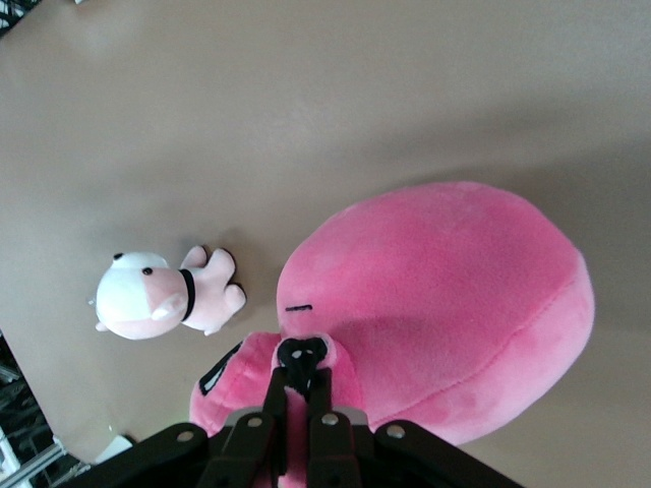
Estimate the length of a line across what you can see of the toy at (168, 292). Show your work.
Actual span ≈ 18.1 cm
Edges: (97, 297), (240, 288)
Span in the image = √((240 - 97)² + (297 - 288)²) = 143 px
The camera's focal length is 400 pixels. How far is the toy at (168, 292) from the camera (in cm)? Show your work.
Distance from the camera = focal length × actual span / span in the image = 400 × 18.1 / 143 = 50.6 cm
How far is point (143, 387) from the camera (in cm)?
90.2
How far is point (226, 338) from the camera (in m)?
0.653
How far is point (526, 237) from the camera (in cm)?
18.8
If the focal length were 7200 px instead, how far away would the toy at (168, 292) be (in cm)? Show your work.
Distance from the camera = focal length × actual span / span in the image = 7200 × 18.1 / 143 = 911.3 cm
